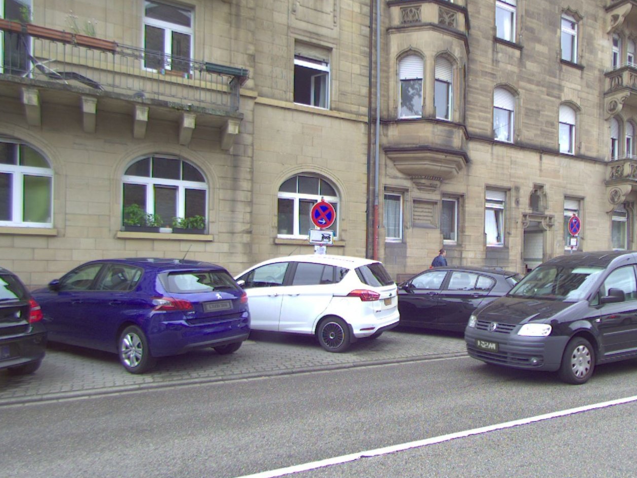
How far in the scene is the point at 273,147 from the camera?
1439 centimetres

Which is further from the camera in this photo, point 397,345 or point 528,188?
point 528,188

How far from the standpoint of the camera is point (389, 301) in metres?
9.03

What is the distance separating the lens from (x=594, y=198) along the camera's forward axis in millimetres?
19952

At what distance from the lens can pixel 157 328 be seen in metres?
6.77

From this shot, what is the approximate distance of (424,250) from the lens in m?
16.3

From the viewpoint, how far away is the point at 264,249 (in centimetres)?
1424

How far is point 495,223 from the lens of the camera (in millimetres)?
18499

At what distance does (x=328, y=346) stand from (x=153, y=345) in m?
2.85

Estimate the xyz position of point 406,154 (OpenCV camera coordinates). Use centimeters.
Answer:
(279, -256, 1563)

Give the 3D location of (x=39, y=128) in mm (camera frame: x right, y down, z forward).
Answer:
(-5959, -2267, 11900)

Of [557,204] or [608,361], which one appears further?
[557,204]

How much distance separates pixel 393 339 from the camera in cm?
933

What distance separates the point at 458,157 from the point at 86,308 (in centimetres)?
1195

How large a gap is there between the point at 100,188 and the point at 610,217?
20622 mm

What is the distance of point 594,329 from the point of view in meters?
6.65

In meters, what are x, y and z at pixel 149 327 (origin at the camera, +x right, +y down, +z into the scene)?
(-2.18, 1.12, 6.84)

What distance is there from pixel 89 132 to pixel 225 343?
684 cm

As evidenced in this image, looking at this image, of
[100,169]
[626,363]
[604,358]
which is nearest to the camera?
[604,358]

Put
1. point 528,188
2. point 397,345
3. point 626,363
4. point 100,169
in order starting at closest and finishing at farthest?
point 626,363
point 397,345
point 100,169
point 528,188

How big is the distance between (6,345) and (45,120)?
7216 millimetres

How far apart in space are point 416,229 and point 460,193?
2298 mm

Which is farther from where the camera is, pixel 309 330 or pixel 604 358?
pixel 309 330
